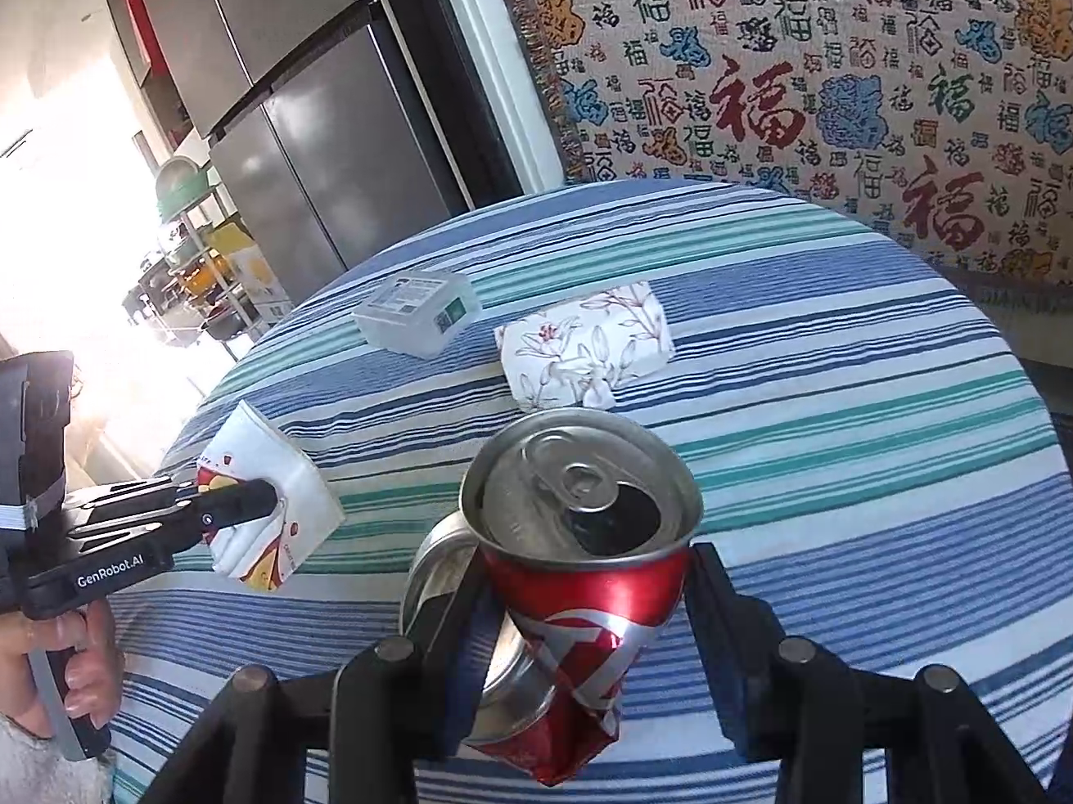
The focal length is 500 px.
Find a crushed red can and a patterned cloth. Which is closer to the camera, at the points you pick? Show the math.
Crushed red can: pixel (582, 509), depth ≈ 10.5 cm
Patterned cloth: pixel (872, 453), depth ≈ 18.0 cm
Compare the depths: 10.5 < 18.0
Closer: crushed red can
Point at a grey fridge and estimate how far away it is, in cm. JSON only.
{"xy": [358, 62], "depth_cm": 58.4}
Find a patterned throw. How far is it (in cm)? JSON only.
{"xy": [840, 24], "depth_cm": 36.8}
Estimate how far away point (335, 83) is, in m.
0.629
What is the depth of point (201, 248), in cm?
137.1
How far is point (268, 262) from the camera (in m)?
1.169
